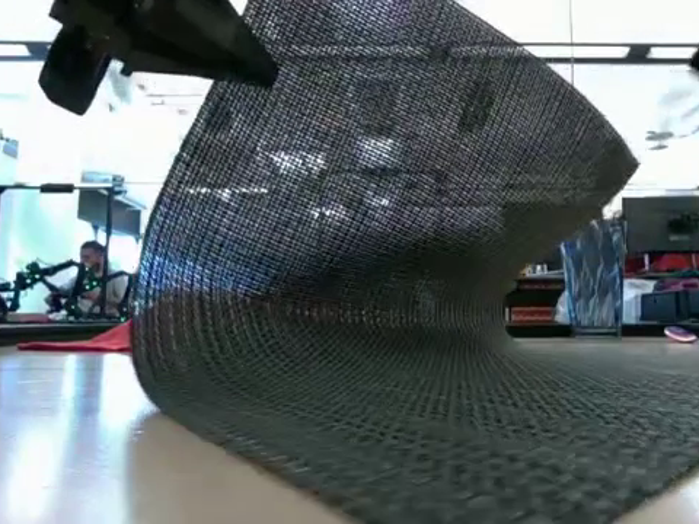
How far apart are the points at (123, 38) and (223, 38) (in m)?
0.051
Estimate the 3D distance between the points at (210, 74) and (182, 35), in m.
0.032
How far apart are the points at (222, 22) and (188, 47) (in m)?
0.023
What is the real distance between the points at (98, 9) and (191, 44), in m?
0.055
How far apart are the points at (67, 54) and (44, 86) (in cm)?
3.0
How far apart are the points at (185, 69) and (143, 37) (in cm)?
2.4
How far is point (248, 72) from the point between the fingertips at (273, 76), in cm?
1.9
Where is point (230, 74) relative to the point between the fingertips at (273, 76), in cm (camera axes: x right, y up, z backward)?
-2.0, -0.5, 1.6
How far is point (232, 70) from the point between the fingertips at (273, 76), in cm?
2.6
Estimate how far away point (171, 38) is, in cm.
25.2
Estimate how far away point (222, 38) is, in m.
0.247
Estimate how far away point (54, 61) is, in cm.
25.7
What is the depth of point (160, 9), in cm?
22.0
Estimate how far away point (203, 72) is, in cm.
26.6
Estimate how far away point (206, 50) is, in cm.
24.9
